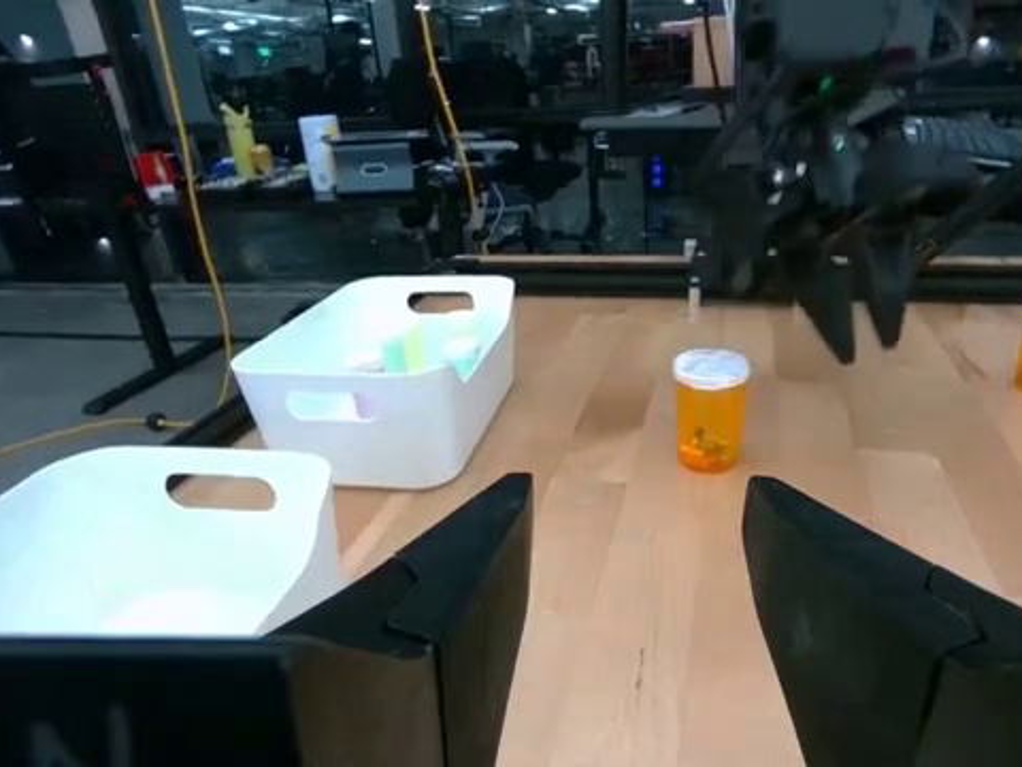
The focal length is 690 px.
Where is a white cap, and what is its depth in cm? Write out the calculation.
Location: (710, 369)
Endpoints: (673, 369), (748, 369)
Span in the image = 748 - 673 = 75 px
True span ≈ 4.5 cm
Distance = focal length × true span / span in the image = 690 × 4.5 / 75 = 41.4 cm
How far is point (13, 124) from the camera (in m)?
2.12
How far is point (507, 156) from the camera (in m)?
2.60
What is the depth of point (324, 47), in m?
2.83
